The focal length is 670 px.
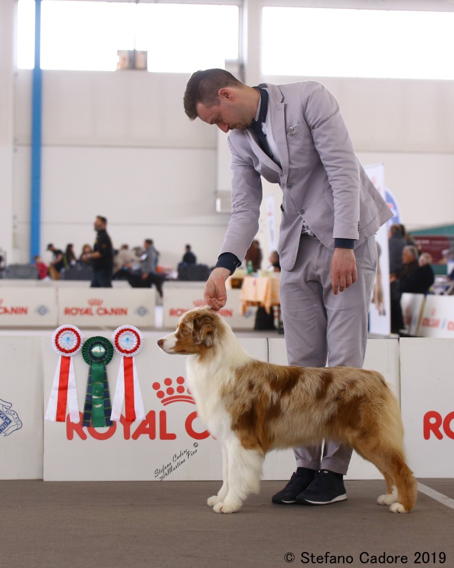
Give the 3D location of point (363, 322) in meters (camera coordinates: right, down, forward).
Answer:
(0.60, 0.17, 2.93)

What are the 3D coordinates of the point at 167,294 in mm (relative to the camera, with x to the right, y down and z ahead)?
(-1056, 194, 11930)

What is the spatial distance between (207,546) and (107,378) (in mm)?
1305

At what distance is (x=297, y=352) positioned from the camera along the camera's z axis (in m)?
3.06

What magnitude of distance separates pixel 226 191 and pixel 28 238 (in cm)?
655

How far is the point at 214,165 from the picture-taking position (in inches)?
865

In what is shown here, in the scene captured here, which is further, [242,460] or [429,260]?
[429,260]

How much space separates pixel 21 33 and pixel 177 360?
20182 mm

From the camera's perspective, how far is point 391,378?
11.7 feet

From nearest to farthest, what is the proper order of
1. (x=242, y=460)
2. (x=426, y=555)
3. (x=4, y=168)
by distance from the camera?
(x=426, y=555)
(x=242, y=460)
(x=4, y=168)

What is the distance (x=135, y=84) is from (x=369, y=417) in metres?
20.3

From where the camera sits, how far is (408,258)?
391 inches

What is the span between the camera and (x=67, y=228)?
858 inches

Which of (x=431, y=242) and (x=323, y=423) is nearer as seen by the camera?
(x=323, y=423)

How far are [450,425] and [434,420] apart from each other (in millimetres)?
84

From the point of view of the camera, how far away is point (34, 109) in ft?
69.6

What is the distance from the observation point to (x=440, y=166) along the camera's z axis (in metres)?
22.1

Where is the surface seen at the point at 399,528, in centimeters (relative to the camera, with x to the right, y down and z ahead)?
(65, 92, 254)

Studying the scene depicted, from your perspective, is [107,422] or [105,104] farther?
[105,104]

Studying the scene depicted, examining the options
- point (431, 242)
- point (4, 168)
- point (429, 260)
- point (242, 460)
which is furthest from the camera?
point (4, 168)

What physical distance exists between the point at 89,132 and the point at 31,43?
320cm

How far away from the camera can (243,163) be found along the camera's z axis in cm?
312

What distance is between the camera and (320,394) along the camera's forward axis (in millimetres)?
2756
